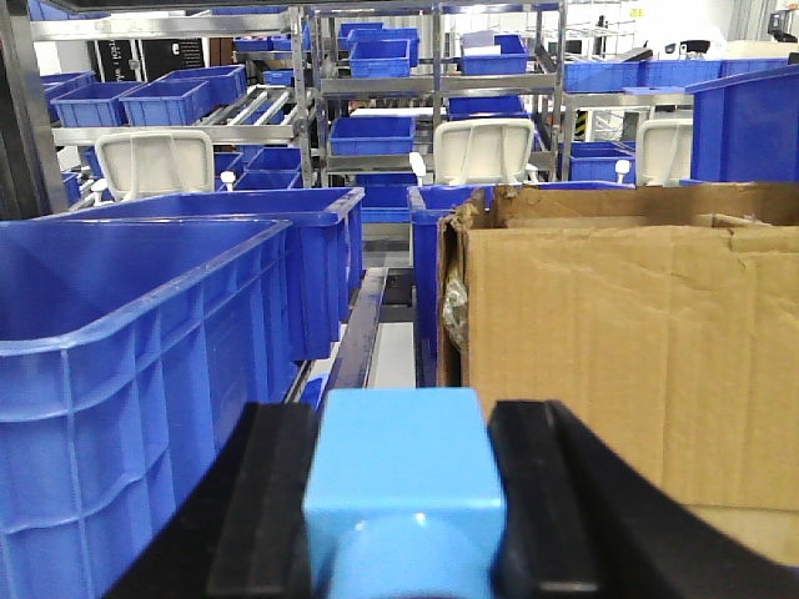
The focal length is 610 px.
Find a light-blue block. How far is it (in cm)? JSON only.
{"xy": [403, 508], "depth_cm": 8.4}
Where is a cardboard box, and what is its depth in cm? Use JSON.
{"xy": [658, 327], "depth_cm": 33.0}
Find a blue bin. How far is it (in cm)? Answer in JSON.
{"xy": [134, 356], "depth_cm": 27.9}
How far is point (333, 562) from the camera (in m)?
0.084
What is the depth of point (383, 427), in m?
0.101
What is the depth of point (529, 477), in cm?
9.0
